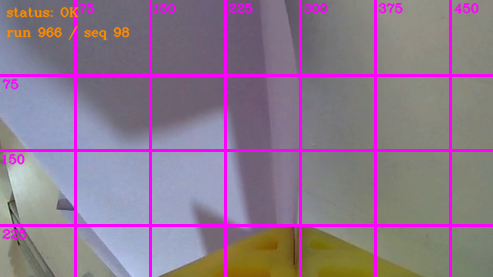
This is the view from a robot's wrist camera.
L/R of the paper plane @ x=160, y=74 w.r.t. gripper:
left
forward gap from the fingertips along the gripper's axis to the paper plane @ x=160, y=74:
3 cm
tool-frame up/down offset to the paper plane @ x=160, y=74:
3 cm up
